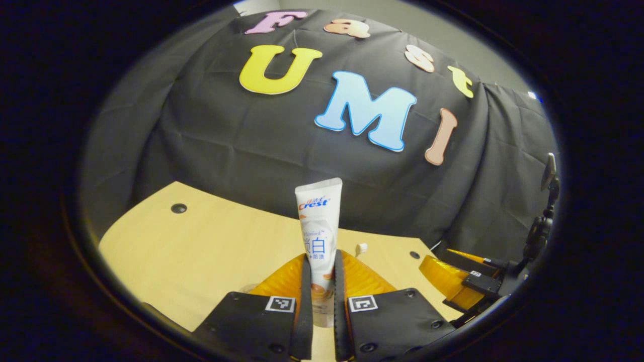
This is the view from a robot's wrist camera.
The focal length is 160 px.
### Report the depth value at the toothpaste @ (319,227). Tell me briefly.
11.5 cm, roughly.

### Which sits in front relative to the camera, the table @ (211,241) or point (310,246)? Tell me briefly.
Point (310,246), I think.

### Let me know the depth of point (385,104). Tell me briefly.
Approximately 59.3 cm.

### does point (322,207) sit further than 6 cm away from the lens
yes

### What's the 3D distance the toothpaste @ (319,227) to the table @ (211,241)? Tell me briefly.
About 40.3 cm.

### What's the z-distance of point (239,211) from the camera? Tell me briefly.
54.8 cm.

### Depth order question: does point (329,207) come after point (251,227) going away from the camera?
no

### Report the point-to-point distance between point (310,246) and point (385,104). Tell me briefly.
Just about 72.9 cm.

